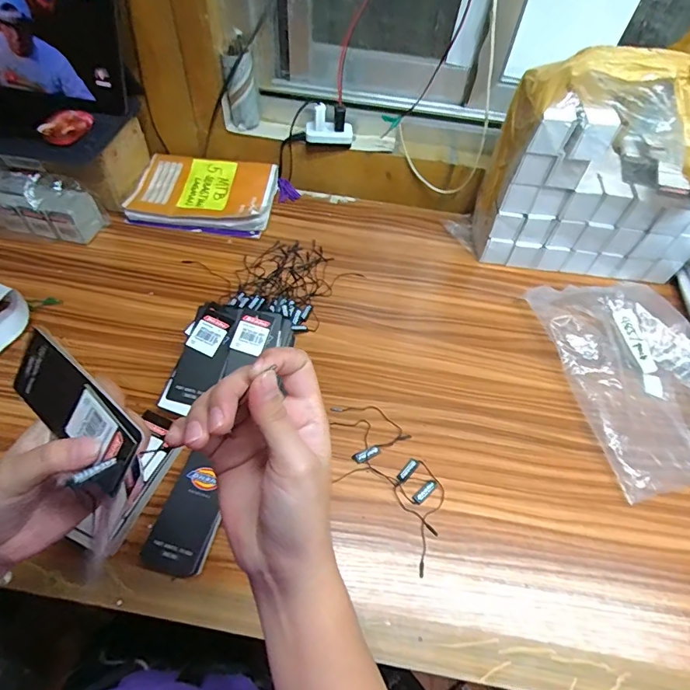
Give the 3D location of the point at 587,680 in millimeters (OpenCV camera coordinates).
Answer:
(198, 274, 358)

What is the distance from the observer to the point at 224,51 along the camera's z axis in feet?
2.04

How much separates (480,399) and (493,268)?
231 mm

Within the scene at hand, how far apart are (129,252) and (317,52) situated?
0.41m

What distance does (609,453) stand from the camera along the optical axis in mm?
471

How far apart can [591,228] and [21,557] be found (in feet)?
2.22

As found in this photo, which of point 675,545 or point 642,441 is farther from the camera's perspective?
point 642,441

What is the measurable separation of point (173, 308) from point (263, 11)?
0.43 metres

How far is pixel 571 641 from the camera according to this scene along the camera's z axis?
37.1cm

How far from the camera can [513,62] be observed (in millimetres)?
627

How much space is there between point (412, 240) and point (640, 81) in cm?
31.4

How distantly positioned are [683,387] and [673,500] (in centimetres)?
15.8

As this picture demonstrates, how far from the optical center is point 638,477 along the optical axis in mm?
449

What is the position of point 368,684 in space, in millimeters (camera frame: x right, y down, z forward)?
(13, 191, 247)

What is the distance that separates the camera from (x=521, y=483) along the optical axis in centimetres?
45.8

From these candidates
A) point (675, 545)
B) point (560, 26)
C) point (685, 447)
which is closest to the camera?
point (675, 545)

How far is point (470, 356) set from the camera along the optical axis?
55.3 cm

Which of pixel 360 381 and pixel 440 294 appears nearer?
pixel 360 381

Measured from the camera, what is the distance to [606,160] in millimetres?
575

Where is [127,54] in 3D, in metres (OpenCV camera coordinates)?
(-0.295, -0.395, 0.596)

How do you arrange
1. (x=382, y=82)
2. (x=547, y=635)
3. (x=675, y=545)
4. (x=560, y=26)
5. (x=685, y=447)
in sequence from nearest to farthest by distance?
(x=547, y=635), (x=675, y=545), (x=685, y=447), (x=560, y=26), (x=382, y=82)

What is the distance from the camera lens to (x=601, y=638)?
374mm

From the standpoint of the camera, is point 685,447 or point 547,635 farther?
point 685,447
